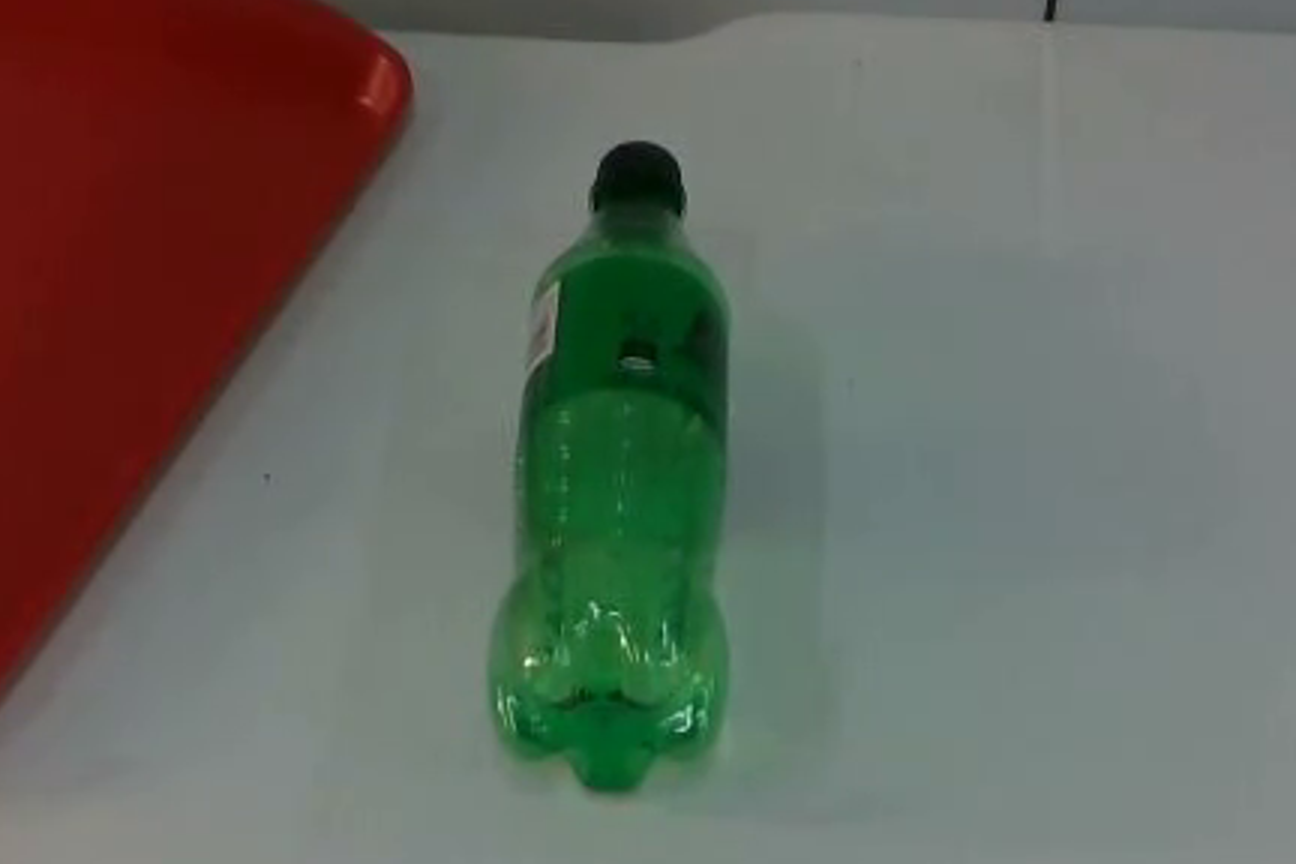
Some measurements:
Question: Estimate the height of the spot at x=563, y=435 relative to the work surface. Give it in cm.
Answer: 5.5 centimeters

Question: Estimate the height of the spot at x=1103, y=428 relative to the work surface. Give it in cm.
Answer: 0.0 centimeters

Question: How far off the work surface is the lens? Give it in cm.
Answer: 38.6 centimeters

